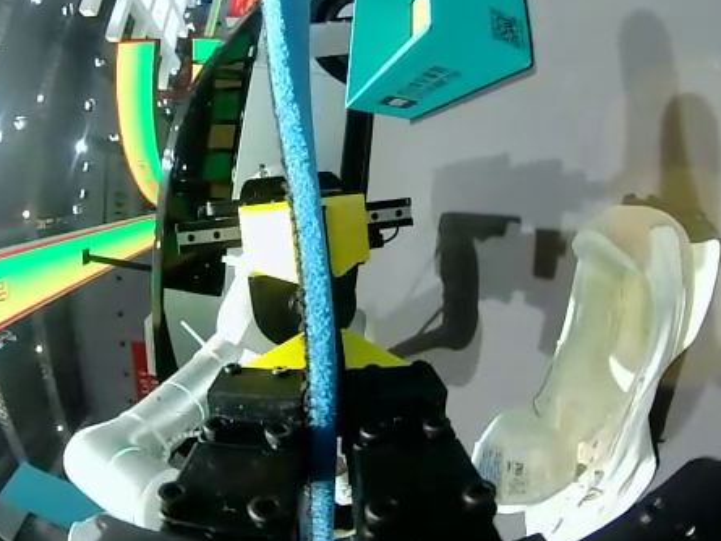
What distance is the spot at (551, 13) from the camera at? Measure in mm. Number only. 255
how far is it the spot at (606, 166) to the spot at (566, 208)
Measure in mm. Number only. 62
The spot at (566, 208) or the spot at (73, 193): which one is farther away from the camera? spot at (73, 193)
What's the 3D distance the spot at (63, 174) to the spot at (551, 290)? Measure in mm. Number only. 6644
